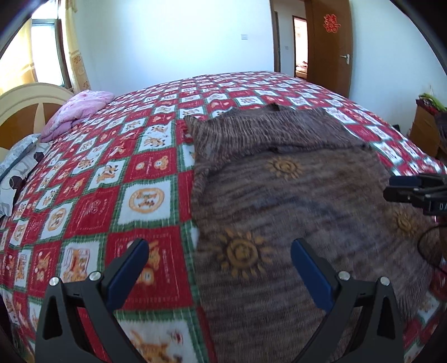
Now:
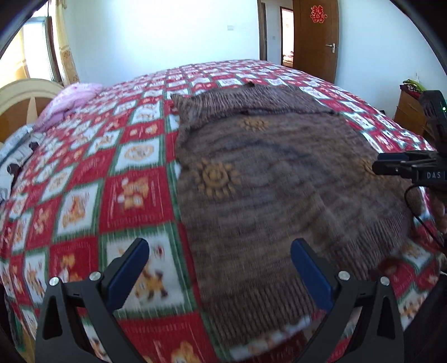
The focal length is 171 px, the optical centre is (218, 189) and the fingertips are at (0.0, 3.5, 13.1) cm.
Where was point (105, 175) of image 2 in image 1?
[106, 229]
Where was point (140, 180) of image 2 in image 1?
[149, 244]
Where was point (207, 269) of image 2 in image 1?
[230, 357]
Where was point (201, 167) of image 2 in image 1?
[224, 240]
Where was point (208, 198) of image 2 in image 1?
[233, 281]
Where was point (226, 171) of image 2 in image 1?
[255, 247]
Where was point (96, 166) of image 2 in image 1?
[96, 212]
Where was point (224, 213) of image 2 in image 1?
[251, 299]
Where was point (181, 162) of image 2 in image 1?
[199, 227]
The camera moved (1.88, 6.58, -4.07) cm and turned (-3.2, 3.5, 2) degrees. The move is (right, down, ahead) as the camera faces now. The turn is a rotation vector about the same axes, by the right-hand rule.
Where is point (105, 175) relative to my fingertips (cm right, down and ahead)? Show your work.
Same point in image 1: (106, 229)
Lens distortion: too large to triangulate
Depth by eye ≈ 21.5 cm
Right of the camera ≈ -17.1 cm
Down from the camera ≈ -2.1 cm
Offset = (right, down, depth) - fingertips = (-17.1, -2.1, 21.5) - (0.0, 3.5, 13.1) = (-17.1, -5.6, 8.4) cm
Between the fingers? no
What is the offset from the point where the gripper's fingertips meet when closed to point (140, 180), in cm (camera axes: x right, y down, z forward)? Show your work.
Same point in image 1: (149, 244)
Lens distortion: too large to triangulate
Depth by eye ≈ 20.7 cm
Right of the camera ≈ -10.2 cm
Down from the camera ≈ -1.2 cm
Offset = (right, down, depth) - fingertips = (-10.2, -1.2, 20.7) - (0.0, 3.5, 13.1) = (-10.2, -4.7, 7.6) cm
Between the fingers? no
